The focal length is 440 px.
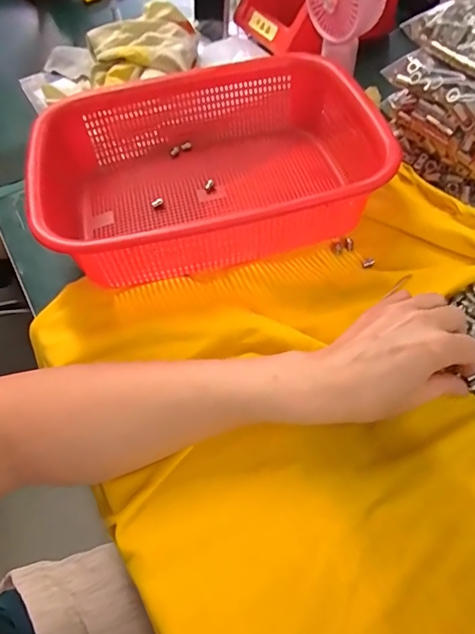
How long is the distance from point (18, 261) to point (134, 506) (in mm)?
245

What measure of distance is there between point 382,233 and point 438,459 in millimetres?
193

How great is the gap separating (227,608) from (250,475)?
73 millimetres

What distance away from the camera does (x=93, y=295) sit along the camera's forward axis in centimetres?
36.3

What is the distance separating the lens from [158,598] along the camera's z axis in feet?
0.817

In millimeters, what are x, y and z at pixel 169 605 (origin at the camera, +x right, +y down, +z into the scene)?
(-38, 163, 247)

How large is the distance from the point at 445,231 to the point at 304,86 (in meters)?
0.201

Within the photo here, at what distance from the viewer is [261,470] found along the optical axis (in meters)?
0.286

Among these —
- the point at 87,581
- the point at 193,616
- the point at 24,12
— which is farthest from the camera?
the point at 24,12

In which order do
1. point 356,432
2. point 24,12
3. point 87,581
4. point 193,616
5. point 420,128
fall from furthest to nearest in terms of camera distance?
point 24,12
point 87,581
point 420,128
point 356,432
point 193,616

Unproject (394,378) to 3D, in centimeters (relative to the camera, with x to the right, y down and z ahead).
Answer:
(9.4, 3.7, 26.3)

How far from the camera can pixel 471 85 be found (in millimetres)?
324

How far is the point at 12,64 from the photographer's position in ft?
2.714

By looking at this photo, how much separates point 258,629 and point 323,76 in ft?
1.470

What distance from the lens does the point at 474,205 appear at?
37.5cm

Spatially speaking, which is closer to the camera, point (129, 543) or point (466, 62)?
point (129, 543)

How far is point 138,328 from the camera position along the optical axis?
1.100 ft

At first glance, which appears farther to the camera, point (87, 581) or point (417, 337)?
point (87, 581)

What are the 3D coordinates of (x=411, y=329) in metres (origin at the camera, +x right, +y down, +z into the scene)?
(0.106, 0.008, 0.268)

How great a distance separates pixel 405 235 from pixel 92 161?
1.020 feet

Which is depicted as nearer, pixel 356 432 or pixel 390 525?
pixel 390 525

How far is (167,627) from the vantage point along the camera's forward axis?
0.243 m

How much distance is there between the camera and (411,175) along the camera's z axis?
408 mm
